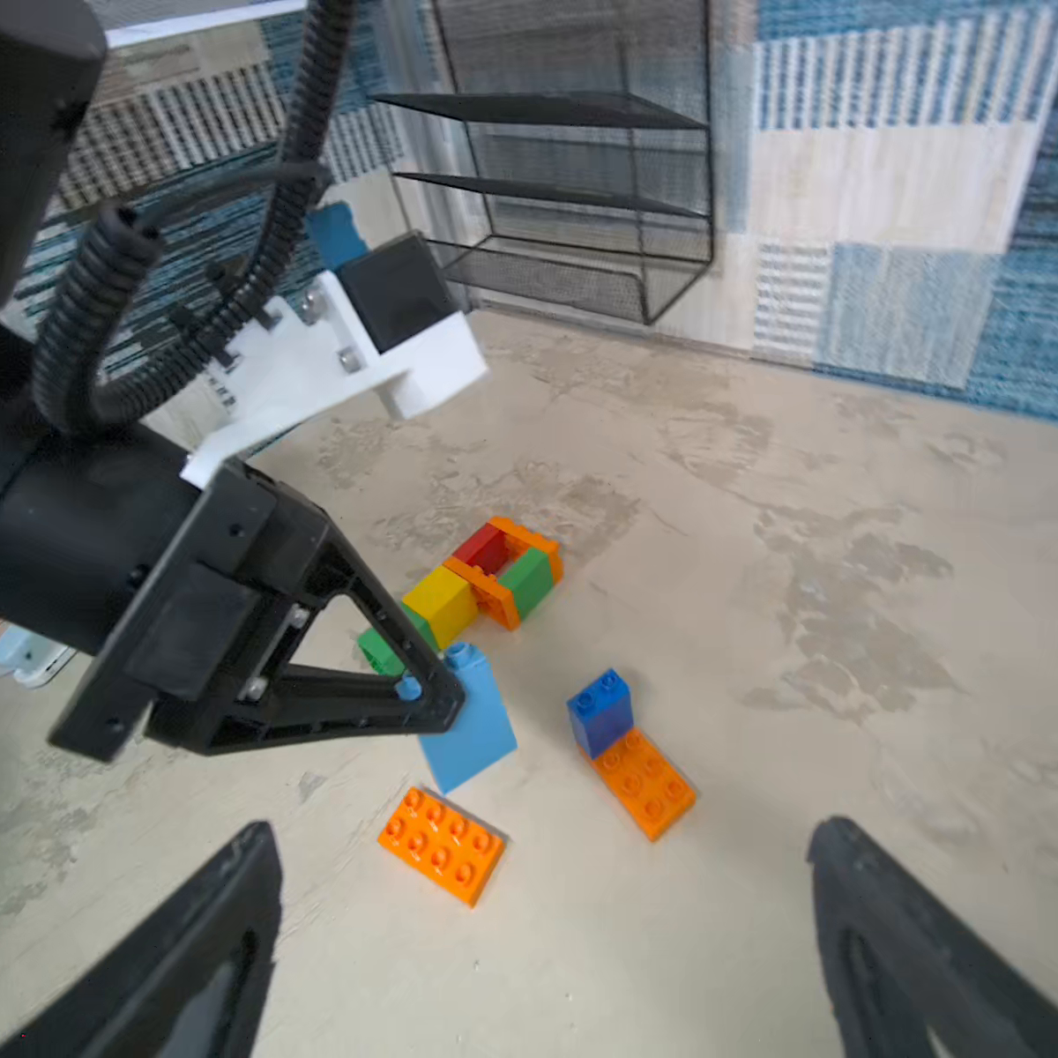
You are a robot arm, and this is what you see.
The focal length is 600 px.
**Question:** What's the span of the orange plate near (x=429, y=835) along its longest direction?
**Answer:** I'd put the orange plate near (x=429, y=835) at 6.5 cm.

